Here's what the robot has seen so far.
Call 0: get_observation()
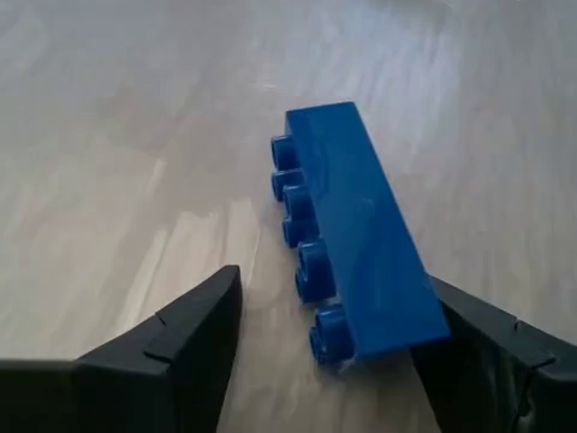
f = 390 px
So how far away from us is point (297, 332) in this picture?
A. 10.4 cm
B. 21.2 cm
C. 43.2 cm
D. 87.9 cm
A.
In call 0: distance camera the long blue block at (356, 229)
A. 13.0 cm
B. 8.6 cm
B.
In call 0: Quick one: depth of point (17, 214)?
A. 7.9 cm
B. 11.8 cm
B.
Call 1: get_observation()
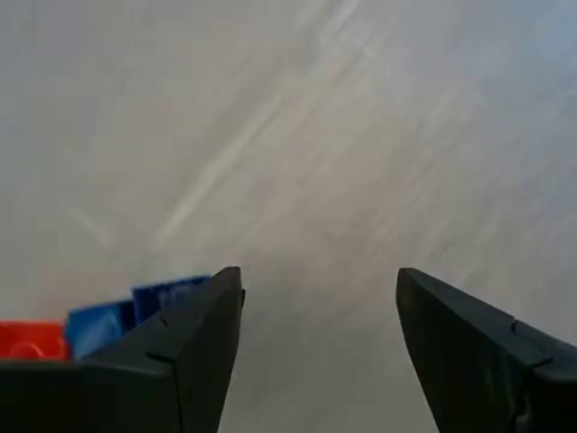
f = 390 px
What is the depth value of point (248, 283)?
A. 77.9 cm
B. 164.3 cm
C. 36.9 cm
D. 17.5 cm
D.
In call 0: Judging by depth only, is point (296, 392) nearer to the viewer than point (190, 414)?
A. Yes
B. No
B.
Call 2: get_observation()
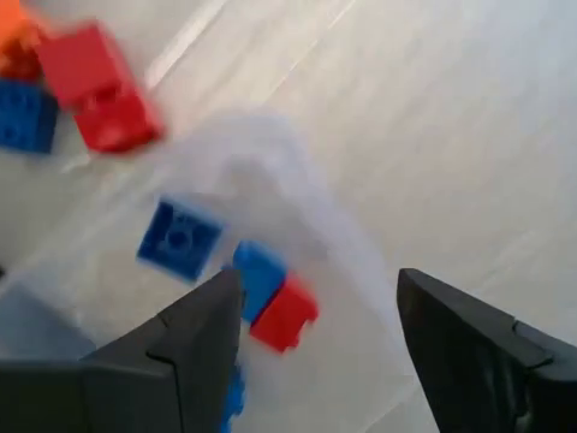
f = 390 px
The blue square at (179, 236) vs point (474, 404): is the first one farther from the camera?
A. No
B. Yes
B.
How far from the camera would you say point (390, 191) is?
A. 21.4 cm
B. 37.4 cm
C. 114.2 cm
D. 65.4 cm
A.
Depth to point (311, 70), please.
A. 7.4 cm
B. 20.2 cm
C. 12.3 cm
B.
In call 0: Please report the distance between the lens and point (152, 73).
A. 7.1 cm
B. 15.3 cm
B.
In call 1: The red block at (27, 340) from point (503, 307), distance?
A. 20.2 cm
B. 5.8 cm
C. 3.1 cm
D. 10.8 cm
A.
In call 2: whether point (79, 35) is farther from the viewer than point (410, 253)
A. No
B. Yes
A.
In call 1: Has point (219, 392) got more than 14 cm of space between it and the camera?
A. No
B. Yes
A.
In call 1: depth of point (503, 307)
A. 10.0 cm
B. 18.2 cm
B.
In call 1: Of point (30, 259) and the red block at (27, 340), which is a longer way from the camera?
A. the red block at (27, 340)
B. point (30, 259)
B.
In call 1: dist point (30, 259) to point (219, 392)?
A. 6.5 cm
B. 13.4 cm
B.
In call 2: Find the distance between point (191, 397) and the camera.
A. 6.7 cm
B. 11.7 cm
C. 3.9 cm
A.
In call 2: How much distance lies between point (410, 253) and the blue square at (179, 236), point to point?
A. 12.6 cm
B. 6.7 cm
A.
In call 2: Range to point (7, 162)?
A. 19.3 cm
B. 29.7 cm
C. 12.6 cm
A.
